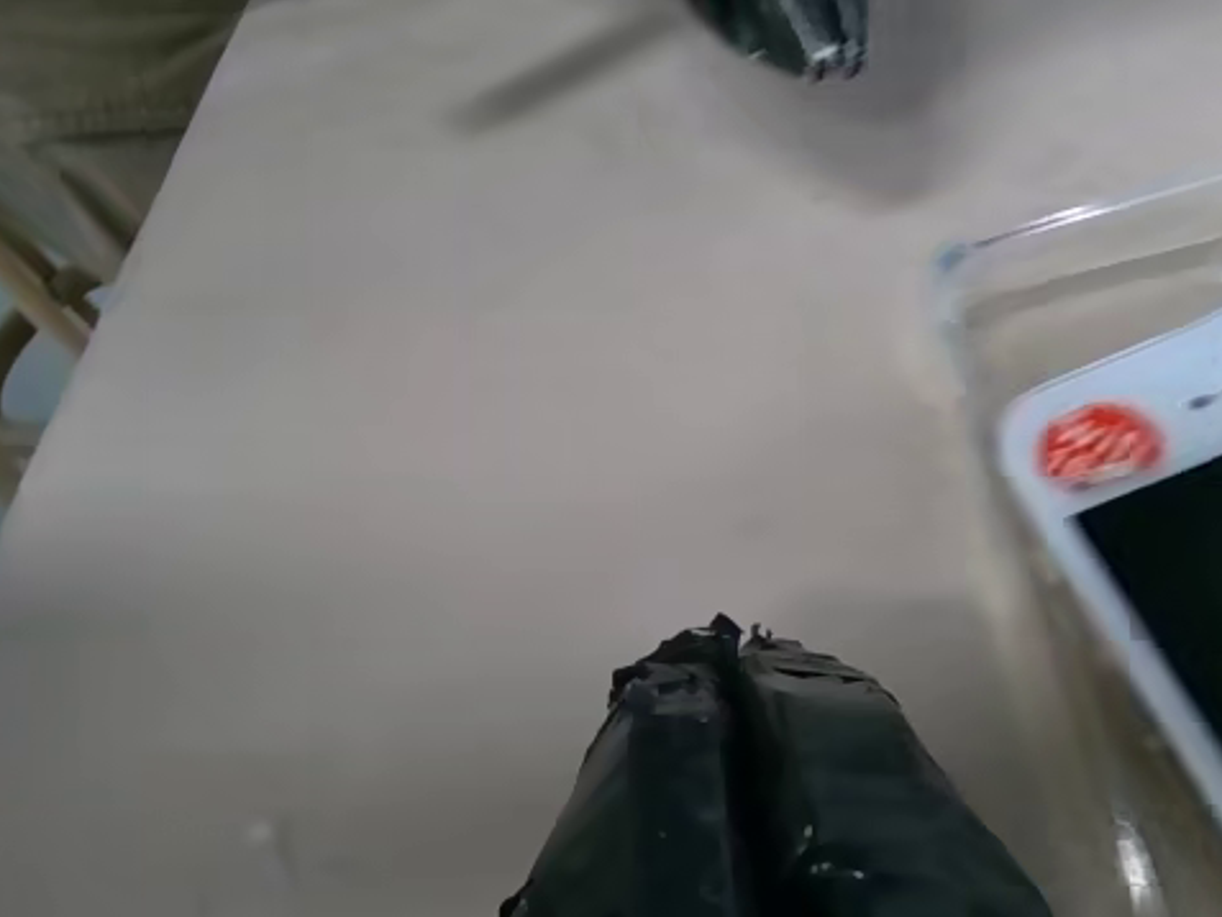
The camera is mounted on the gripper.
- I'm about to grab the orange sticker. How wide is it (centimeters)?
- 1.4 cm.
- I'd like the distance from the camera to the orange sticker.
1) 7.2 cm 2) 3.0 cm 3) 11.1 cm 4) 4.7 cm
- 3)
